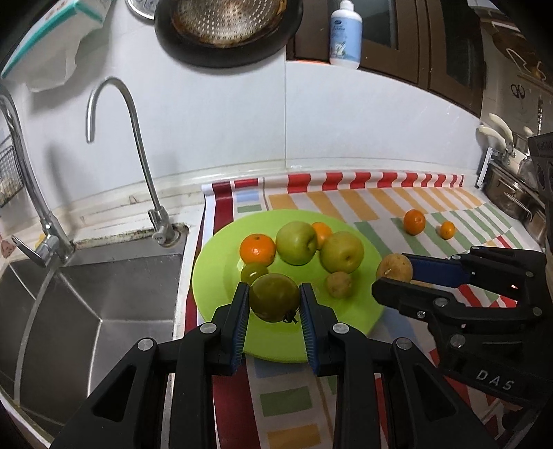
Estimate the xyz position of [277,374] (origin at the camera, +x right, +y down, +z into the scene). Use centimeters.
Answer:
(0.3, 12.1, 15.5)

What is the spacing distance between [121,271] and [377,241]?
0.402m

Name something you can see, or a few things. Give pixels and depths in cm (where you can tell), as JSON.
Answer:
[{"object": "tangerine", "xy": [414, 222], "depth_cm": 28.4}, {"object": "striped mat", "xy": [449, 207], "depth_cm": 37.3}, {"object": "dark green round fruit", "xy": [275, 297], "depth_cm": 10.7}, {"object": "lime green plate", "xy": [207, 287], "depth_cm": 21.2}, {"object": "small brownish fruit", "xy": [339, 285], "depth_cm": 20.1}, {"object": "small green fruit", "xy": [254, 273]}]

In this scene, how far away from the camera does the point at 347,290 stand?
0.202 metres

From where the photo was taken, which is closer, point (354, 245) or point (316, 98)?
point (354, 245)

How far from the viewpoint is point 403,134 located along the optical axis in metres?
0.376

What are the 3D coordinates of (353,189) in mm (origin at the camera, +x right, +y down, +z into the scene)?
(167, -96, 417)

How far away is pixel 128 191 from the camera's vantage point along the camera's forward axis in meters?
0.342

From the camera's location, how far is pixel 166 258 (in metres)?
0.298

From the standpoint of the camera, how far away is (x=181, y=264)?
28.8 cm

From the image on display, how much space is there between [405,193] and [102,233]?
65.8cm

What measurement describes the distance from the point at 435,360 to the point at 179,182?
466 millimetres

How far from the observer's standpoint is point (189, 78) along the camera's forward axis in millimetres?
252

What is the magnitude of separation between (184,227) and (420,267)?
33.5cm

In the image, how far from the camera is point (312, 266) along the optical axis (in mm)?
251

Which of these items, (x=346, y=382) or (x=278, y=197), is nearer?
(x=346, y=382)

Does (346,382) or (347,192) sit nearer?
(346,382)

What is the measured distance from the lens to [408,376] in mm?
48
